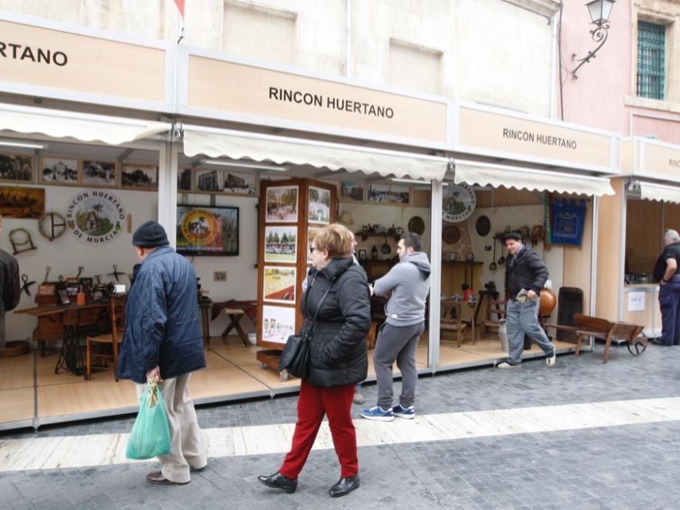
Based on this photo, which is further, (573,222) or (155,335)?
(573,222)

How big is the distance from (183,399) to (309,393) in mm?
958

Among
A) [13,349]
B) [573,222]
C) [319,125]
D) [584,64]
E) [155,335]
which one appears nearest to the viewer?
[155,335]

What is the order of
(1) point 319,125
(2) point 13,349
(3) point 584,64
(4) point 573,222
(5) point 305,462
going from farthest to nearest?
1. (3) point 584,64
2. (4) point 573,222
3. (2) point 13,349
4. (1) point 319,125
5. (5) point 305,462

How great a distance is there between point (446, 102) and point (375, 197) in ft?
11.9

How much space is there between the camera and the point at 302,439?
12.1 feet

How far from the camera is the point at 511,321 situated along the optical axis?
781 centimetres

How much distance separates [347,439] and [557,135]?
250 inches

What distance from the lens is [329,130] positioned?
6.26 metres

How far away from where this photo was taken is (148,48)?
5245mm

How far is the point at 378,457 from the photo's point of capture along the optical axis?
4488 millimetres

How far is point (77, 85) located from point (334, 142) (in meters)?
2.72

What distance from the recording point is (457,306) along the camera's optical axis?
29.1 feet

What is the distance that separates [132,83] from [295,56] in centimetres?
471

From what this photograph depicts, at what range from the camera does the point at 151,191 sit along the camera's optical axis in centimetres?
874

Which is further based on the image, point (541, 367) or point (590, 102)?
point (590, 102)

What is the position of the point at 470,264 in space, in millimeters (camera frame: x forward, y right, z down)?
(11200, 2594, 190)

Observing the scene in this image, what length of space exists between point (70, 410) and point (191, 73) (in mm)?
3359

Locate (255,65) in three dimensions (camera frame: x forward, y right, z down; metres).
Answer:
(5.80, -0.87, -1.95)

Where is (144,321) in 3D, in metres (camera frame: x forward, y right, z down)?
(3.57, -1.24, 0.42)

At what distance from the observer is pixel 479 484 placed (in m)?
4.02

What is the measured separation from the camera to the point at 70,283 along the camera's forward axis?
303 inches

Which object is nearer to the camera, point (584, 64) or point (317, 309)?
point (317, 309)
